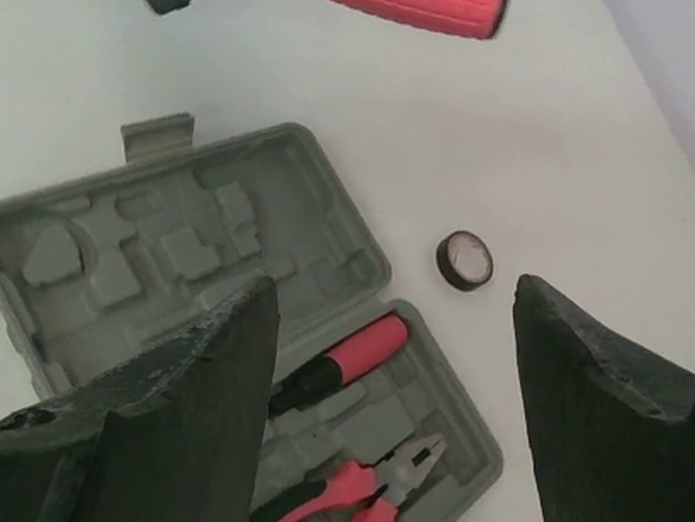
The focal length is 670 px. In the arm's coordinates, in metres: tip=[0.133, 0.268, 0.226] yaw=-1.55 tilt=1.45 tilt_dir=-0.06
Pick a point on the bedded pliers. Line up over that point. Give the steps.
Bedded pliers: pixel (381, 485)
Where the gripper would land: (146, 451)
Error right in the image ≈ 0.117 m
Error up in the image ≈ -0.008 m
Image right, in the arm's axes = (cos(yaw), sin(yaw)) = (cos(-1.55), sin(-1.55)) = (0.021, -1.000)
Image up, in the arm's axes = (-sin(yaw), cos(yaw)) = (1.000, 0.021)
Move = error right × image right + error up × image up = 0.117 × (0.021, -1.000) + (-0.008) × (1.000, 0.021) = (-0.006, -0.117) m
Goal = tip + move = (0.133, 0.268) + (-0.006, -0.117) = (0.127, 0.151) m
Length of the move = √((-0.006)² + (-0.117)²) = 0.117 m
Lined up before the move (within 0.02 m)? 0.117 ≥ 0.02, so no
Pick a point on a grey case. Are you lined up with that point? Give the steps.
Grey case: pixel (97, 264)
Where the gripper would land: (146, 451)
Error right in the image ≈ -0.042 m
Error up in the image ≈ 0.083 m
Image right, in the arm's axes = (cos(yaw), sin(yaw)) = (cos(-1.55), sin(-1.55)) = (0.021, -1.000)
Image up, in the arm's axes = (-sin(yaw), cos(yaw)) = (1.000, 0.021)
Move = error right × image right + error up × image up = -0.042 × (0.021, -1.000) + 0.083 × (1.000, 0.021) = (0.082, 0.044) m
Goal = tip + move = (0.133, 0.268) + (0.082, 0.044) = (0.215, 0.312) m
Length of the move = √(0.082² + 0.044²) = 0.093 m
Lined up (within 0.02 m)? 0.093 ≥ 0.02, so no
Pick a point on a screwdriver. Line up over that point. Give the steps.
Screwdriver: pixel (366, 349)
Where the gripper would land: (146, 451)
Error right in the image ≈ 0.103 m
Error up in the image ≈ 0.062 m
Image right, in the arm's axes = (cos(yaw), sin(yaw)) = (cos(-1.55), sin(-1.55)) = (0.021, -1.000)
Image up, in the arm's axes = (-sin(yaw), cos(yaw)) = (1.000, 0.021)
Move = error right × image right + error up × image up = 0.103 × (0.021, -1.000) + 0.062 × (1.000, 0.021) = (0.064, -0.102) m
Goal = tip + move = (0.133, 0.268) + (0.064, -0.102) = (0.197, 0.166) m
Length of the move = √(0.064² + (-0.102)²) = 0.120 m
Lined up before the move (within 0.02 m)? 0.120 ≥ 0.02, so no
